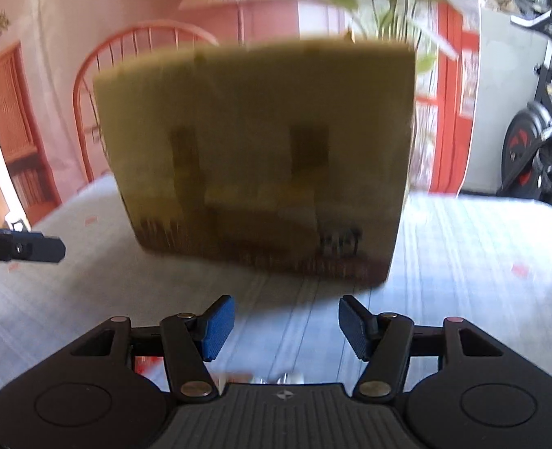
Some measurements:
Input: In terms of distance from the camera, does the spot at pixel (429, 168) exceed the spot at pixel (35, 214)?
1) Yes 2) No
Output: 2)
Input: whether the spot at pixel (476, 38) is farther from the viewer than the spot at pixel (316, 273)
1) No 2) Yes
Output: 2)
Input: Depth estimate for the spot at pixel (215, 126), please.
1) 22.9 cm 2) 14.4 cm
Output: 1)
Input: Out of the spot at pixel (30, 266) and the spot at pixel (457, 90), which is closer in?
1) the spot at pixel (30, 266) 2) the spot at pixel (457, 90)
Output: 1)
Input: Roughly how far is the spot at pixel (215, 126) from the spot at pixel (316, 273) in the actual scene?
1) 29.4 cm 2) 53.8 cm 3) 16.1 cm
Output: 3)
Input: Quick check: how far is the spot at pixel (35, 214) from the spot at pixel (429, 168)?
1) 150.1 cm 2) 103.9 cm
Output: 2)
